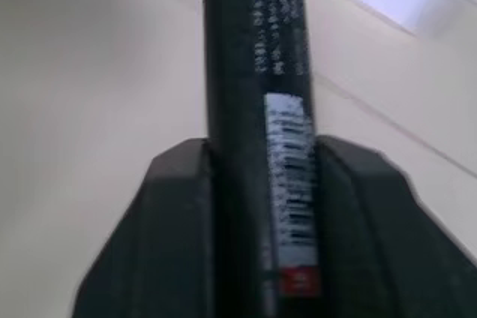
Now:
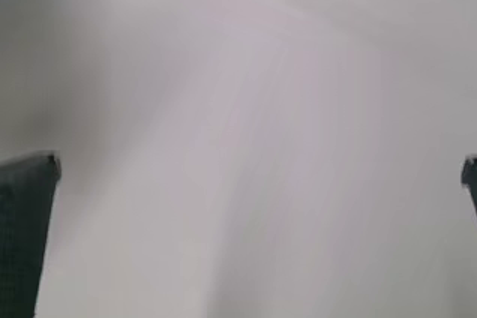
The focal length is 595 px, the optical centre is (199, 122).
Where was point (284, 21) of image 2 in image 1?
hidden
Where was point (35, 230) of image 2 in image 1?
on the gripper
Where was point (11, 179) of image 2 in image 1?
on the gripper
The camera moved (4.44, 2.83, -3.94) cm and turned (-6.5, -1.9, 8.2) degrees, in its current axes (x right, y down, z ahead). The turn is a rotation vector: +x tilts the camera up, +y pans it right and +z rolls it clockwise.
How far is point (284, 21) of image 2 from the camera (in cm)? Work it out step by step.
Match in image 1: hidden, so can't triangulate
Depth by eye ~ 27.8 cm
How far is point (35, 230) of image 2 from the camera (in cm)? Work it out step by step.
Match in image 1: it moves with the camera, so can't triangulate
Depth by eye ~ 8.8 cm
